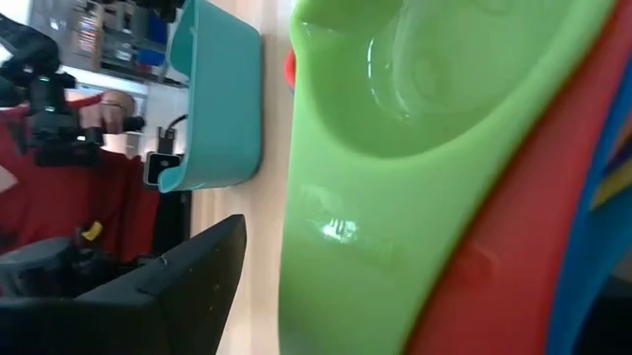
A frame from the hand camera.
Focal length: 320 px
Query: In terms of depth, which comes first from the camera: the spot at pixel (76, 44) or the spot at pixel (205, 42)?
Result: the spot at pixel (205, 42)
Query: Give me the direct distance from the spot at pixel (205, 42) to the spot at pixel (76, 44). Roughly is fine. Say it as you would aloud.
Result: three hundred eighty-one centimetres
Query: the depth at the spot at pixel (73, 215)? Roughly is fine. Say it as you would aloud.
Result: sixty-seven centimetres
